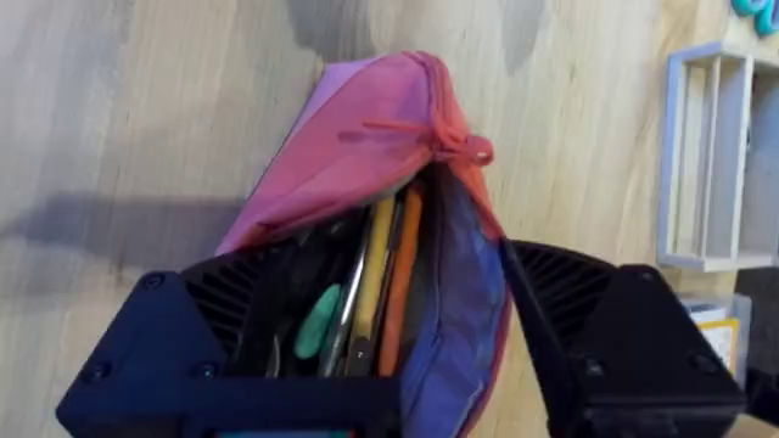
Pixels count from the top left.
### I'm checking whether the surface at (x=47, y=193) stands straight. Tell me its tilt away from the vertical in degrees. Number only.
90

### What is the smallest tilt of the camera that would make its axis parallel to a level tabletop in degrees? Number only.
66

